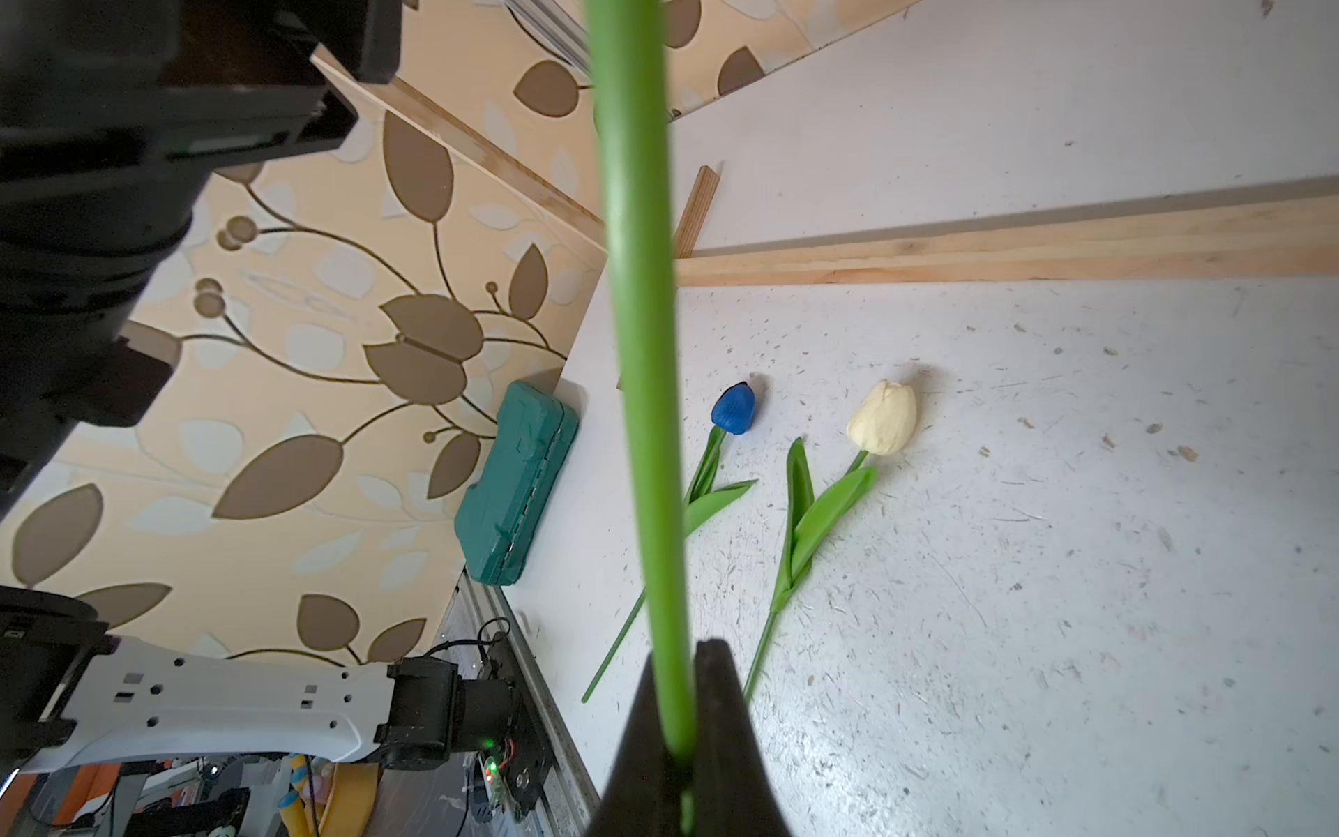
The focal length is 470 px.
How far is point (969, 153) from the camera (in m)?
0.321
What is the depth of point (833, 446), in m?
0.332
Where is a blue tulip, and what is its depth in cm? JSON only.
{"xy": [732, 413], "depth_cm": 37.9}
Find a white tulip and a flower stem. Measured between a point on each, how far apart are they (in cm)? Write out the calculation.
White tulip: at (881, 428), depth ≈ 27.7 cm
Flower stem: at (611, 652), depth ≈ 44.1 cm
Gap across the image ≈ 27.4 cm
Depth gap = 44.1 - 27.7 = 16.4 cm
Distance = √(gap across the image² + depth gap²) = √(27.4² + 16.4²) = 31.9 cm
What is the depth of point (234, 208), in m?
0.552
